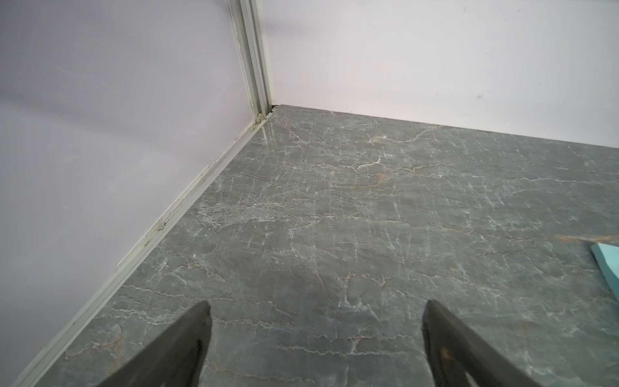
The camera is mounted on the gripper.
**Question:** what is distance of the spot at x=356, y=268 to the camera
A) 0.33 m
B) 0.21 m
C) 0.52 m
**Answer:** B)

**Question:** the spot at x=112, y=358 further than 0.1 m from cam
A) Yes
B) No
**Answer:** A)

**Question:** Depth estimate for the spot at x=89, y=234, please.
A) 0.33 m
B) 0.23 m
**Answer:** B)

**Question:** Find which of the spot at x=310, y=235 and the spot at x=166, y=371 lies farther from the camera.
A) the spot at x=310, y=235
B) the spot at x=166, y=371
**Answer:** A)

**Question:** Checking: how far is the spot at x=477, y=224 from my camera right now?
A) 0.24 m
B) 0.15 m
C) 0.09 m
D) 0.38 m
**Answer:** A)

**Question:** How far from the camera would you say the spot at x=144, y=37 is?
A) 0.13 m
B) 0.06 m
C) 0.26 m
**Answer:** C)

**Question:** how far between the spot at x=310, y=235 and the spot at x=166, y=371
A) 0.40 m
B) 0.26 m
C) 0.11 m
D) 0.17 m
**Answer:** D)

